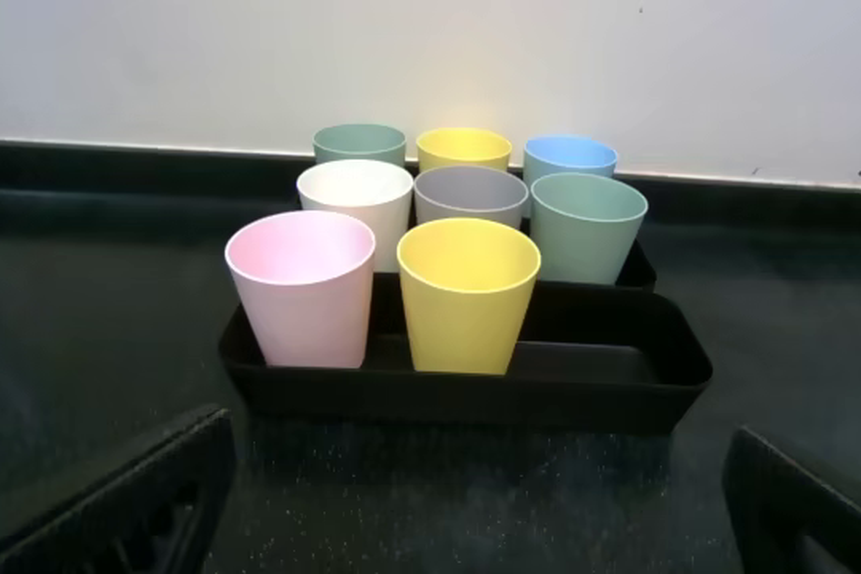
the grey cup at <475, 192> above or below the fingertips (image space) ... above
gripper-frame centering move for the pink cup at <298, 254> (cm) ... 10.1 left, 4.0 down
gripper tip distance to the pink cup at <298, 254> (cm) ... 22.5
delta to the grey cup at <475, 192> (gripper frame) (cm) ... 0.3 left, 3.4 down, 30.8 forward
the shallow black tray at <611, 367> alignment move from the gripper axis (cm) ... 8.9 right, 12.2 down
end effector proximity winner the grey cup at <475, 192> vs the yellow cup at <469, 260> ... yellow cup
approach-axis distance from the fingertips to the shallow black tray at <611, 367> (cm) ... 21.4
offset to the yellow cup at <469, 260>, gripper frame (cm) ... 0.4 left, 4.9 down, 21.3 forward
